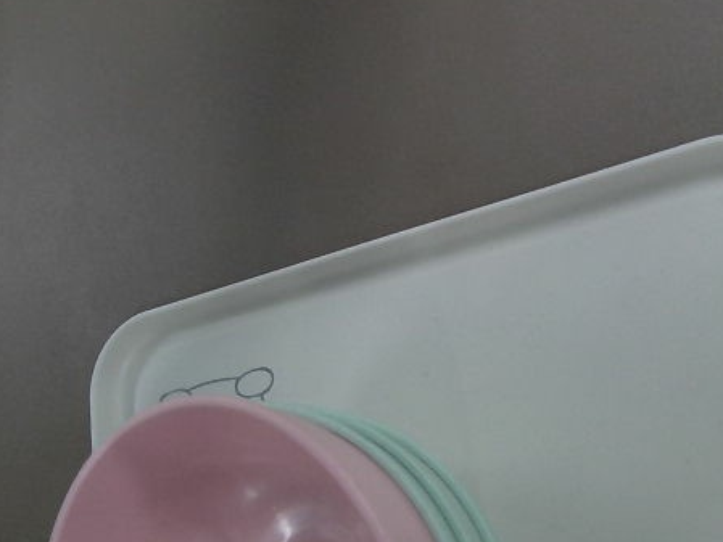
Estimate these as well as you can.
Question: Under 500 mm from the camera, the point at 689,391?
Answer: Yes

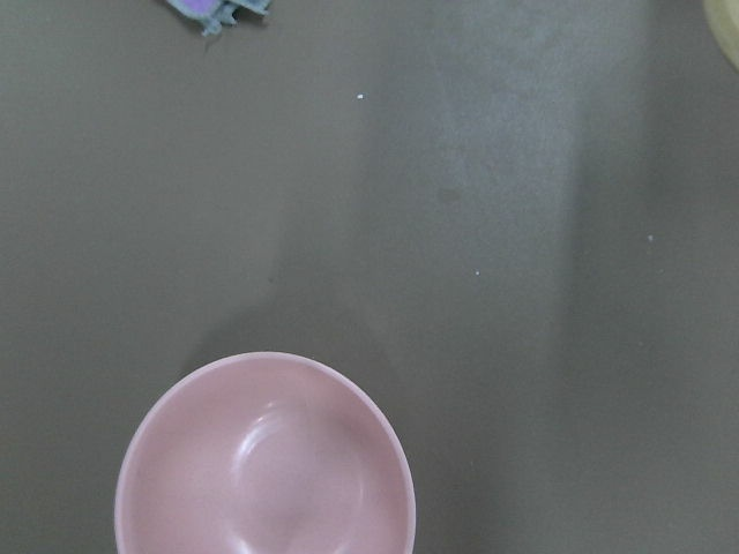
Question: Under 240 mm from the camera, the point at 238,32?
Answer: No

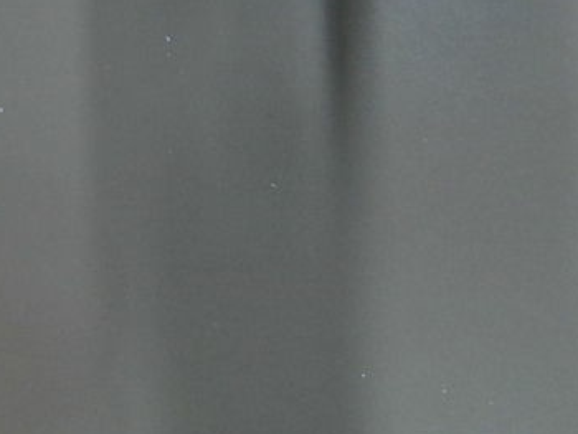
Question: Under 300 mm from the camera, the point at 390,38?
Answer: No

